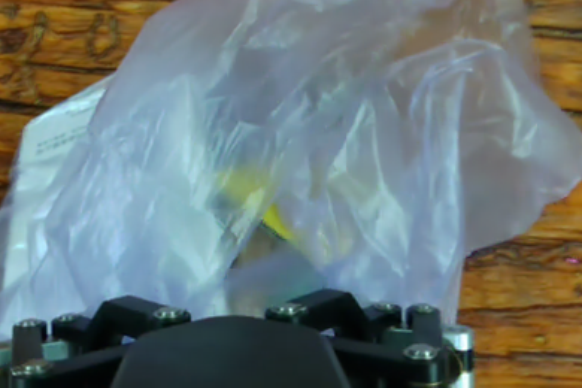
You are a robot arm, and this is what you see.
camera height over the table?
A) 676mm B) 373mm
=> B
